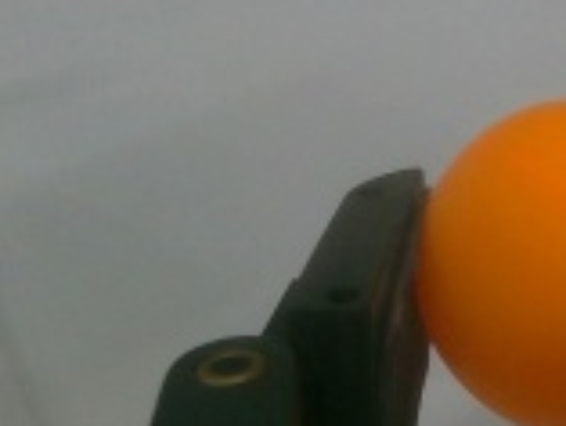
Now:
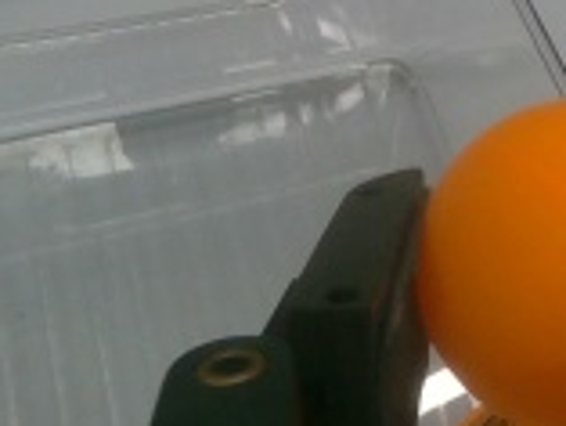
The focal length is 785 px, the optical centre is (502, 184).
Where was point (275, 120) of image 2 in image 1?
out of view
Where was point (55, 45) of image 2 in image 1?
out of view
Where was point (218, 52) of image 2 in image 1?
out of view
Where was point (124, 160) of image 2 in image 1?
out of view
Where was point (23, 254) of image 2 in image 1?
out of view
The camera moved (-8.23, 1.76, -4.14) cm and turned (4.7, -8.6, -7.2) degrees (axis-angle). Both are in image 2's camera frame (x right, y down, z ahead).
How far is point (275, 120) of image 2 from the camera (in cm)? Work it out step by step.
Same point in image 1: out of view, so can't triangulate
Depth by eye ≈ 23.3 cm
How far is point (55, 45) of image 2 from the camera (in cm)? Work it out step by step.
Same point in image 1: out of view, so can't triangulate
Depth by eye ≈ 23.1 cm
